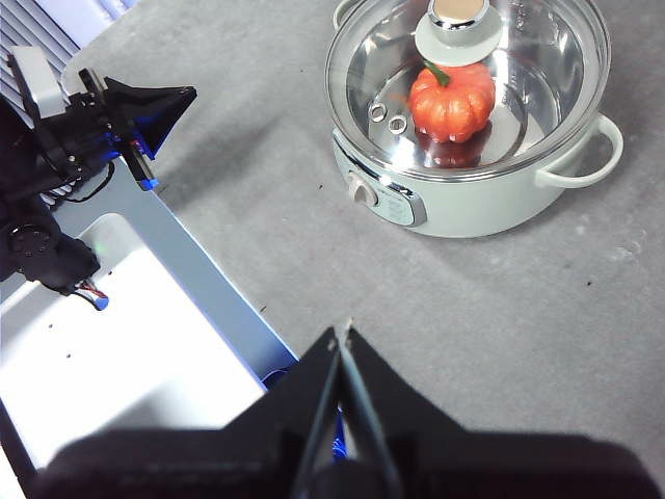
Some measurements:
does pixel (616, 361) sit further than 700mm away from the lens
(Y/N)
N.
Which is farther from the spot the photo was taken from, pixel (168, 54) or pixel (404, 247)?
Pixel (168, 54), I'd say.
Is pixel (556, 18) further away from the camera than pixel (120, 400)? (Y/N)
N.
what depth is pixel (285, 192) at
Roughly is fine.
Looks like 562mm.
What distance is pixel (74, 355) from the camera at? Roughly is fine.
Roughly 538mm from the viewpoint.
distance pixel (74, 355) and pixel (120, 400)
Roughly is fine.
Best guess: 86mm.
